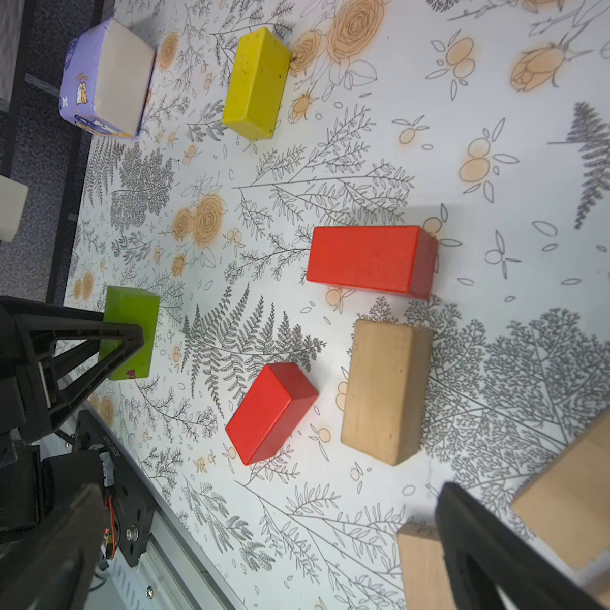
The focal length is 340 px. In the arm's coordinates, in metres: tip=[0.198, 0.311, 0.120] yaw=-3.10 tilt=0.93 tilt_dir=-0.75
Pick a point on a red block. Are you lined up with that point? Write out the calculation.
Red block: at (282, 395)
Going straight down, the gripper lands at: (392, 449)
Gap right in the image ~ -0.064 m
Gap up in the image ~ 0.019 m
Image right, in the arm's axes = (cos(yaw), sin(yaw)) = (cos(-3.10), sin(-3.10)) = (-0.999, -0.042)
Image up, in the arm's axes = (-sin(yaw), cos(yaw)) = (0.042, -0.999)
Move = gap right * image right + gap up * image up = -0.064 * (-0.999, -0.042) + 0.019 * (0.042, -0.999) = (0.065, -0.016) m
New position = tip + move = (0.198, 0.311) + (0.065, -0.016) = (0.263, 0.295) m
Length of the move = sqrt(0.065**2 + (-0.016)**2) = 0.067 m
Lined up (within 0.02 m)? 0.067 >= 0.02, so no
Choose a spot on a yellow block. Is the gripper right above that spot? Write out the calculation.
Yellow block: at (258, 79)
Going straight down, the gripper lands at: (392, 449)
Gap right in the image ~ -0.087 m
Gap up in the image ~ 0.222 m
Image right, in the arm's axes = (cos(yaw), sin(yaw)) = (cos(-3.10), sin(-3.10)) = (-0.999, -0.042)
Image up, in the arm's axes = (-sin(yaw), cos(yaw)) = (0.042, -0.999)
Move = gap right * image right + gap up * image up = -0.087 * (-0.999, -0.042) + 0.222 * (0.042, -0.999) = (0.096, -0.218) m
New position = tip + move = (0.198, 0.311) + (0.096, -0.218) = (0.294, 0.093) m
Length of the move = sqrt(0.096**2 + (-0.218)**2) = 0.238 m
Lined up (within 0.02 m)? 0.238 >= 0.02, so no
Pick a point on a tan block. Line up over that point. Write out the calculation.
Tan block: at (390, 348)
Going straight down, the gripper lands at: (392, 449)
Gap right in the image ~ 0.002 m
Gap up in the image ~ 0.043 m
Image right, in the arm's axes = (cos(yaw), sin(yaw)) = (cos(-3.10), sin(-3.10)) = (-0.999, -0.042)
Image up, in the arm's axes = (-sin(yaw), cos(yaw)) = (0.042, -0.999)
Move = gap right * image right + gap up * image up = 0.002 * (-0.999, -0.042) + 0.043 * (0.042, -0.999) = (0.000, -0.043) m
New position = tip + move = (0.198, 0.311) + (0.000, -0.043) = (0.198, 0.268) m
Length of the move = sqrt(0.000**2 + (-0.043)**2) = 0.043 m
Lined up to begin with (within 0.02 m)? 0.043 >= 0.02, so no
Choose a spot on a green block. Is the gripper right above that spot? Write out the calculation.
Green block: at (129, 306)
Going straight down, the gripper lands at: (392, 449)
Gap right in the image ~ -0.165 m
Gap up in the image ~ 0.071 m
Image right, in the arm's axes = (cos(yaw), sin(yaw)) = (cos(-3.10), sin(-3.10)) = (-0.999, -0.042)
Image up, in the arm's axes = (-sin(yaw), cos(yaw)) = (0.042, -0.999)
Move = gap right * image right + gap up * image up = -0.165 * (-0.999, -0.042) + 0.071 * (0.042, -0.999) = (0.168, -0.064) m
New position = tip + move = (0.198, 0.311) + (0.168, -0.064) = (0.366, 0.247) m
Length of the move = sqrt(0.168**2 + (-0.064)**2) = 0.180 m
Lined up (within 0.02 m)? 0.180 >= 0.02, so no
